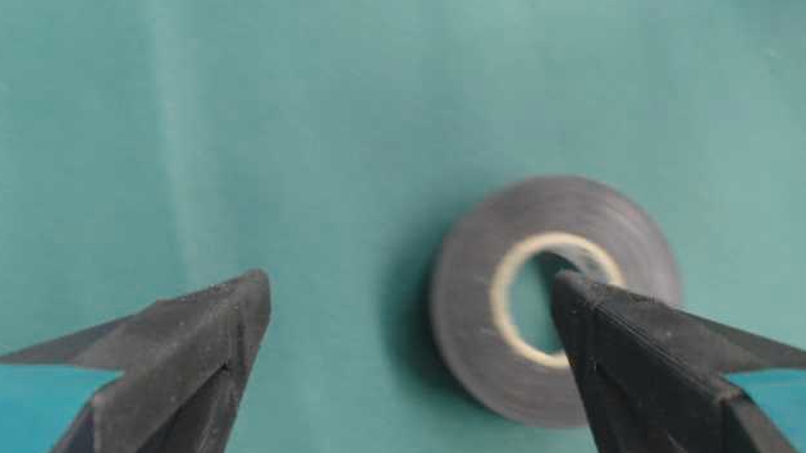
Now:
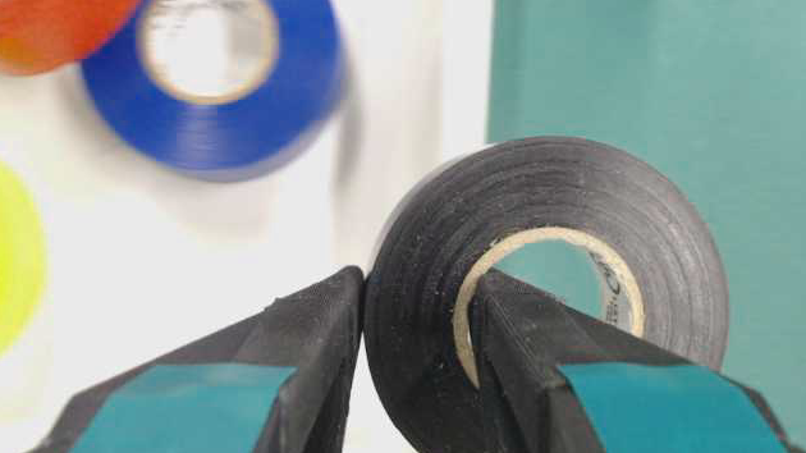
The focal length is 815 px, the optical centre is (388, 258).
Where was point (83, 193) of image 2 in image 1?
out of view
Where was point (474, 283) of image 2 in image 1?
moved
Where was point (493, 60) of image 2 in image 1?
out of view
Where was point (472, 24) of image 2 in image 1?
out of view
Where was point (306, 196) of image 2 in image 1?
out of view
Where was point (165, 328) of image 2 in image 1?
out of view
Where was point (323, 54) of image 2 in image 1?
out of view
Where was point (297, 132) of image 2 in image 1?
out of view
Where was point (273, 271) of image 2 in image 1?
out of view
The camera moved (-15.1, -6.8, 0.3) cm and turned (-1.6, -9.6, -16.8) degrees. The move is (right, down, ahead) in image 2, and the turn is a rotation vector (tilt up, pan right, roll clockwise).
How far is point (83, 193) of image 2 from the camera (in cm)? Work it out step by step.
Match in image 1: out of view, so can't triangulate
Depth by eye ≈ 24.1 cm
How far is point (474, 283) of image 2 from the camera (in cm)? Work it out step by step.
Match in image 1: it moved, so can't triangulate
Depth by eye ≈ 13.8 cm
